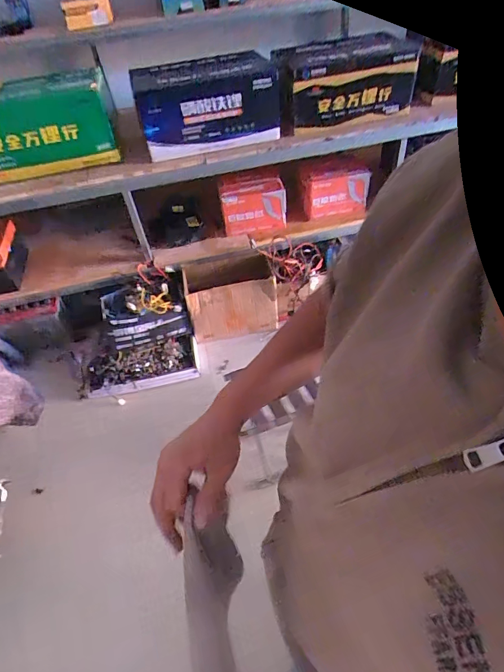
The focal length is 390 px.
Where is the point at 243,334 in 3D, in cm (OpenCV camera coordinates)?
(-4.3, -0.7, 207.2)

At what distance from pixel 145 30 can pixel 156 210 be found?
676 millimetres

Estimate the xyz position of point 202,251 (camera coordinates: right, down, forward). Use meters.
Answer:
(-0.237, -0.407, 1.884)

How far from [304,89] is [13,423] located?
187.5 centimetres

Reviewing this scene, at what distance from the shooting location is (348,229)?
1894 millimetres

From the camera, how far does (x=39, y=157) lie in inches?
59.73

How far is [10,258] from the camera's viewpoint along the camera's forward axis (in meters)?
1.818

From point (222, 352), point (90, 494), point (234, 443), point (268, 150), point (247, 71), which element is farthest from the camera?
point (222, 352)

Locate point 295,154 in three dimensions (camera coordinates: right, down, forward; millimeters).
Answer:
(177, -745, 1608)

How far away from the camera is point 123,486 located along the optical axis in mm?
1949

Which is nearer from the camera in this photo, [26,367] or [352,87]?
[352,87]

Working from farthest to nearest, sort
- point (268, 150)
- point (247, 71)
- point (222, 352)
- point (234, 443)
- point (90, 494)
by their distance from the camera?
point (222, 352)
point (90, 494)
point (268, 150)
point (247, 71)
point (234, 443)

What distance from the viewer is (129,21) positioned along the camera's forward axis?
119.6cm

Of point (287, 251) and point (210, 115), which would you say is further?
point (287, 251)

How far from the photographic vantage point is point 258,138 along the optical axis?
1511 millimetres

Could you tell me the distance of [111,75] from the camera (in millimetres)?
1491

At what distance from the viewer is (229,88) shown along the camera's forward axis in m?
1.375

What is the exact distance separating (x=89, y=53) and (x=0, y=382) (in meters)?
1.419

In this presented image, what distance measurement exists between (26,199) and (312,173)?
116.5 centimetres

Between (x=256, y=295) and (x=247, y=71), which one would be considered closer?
(x=247, y=71)

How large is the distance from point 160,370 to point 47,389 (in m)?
0.592

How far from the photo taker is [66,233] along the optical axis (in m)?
1.936

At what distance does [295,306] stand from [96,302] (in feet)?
3.352
